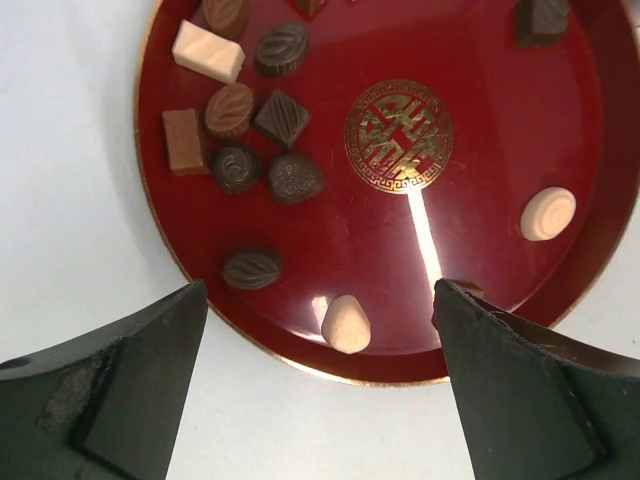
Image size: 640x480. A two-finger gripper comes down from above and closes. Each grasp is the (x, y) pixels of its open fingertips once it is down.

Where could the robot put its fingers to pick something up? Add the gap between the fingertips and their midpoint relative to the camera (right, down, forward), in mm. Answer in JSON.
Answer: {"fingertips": [[521, 188], [565, 239]], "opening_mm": 47, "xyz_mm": [145, -19, 255]}

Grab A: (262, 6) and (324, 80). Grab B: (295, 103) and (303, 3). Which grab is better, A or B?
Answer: A

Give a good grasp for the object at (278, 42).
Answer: [[256, 23], [307, 84]]

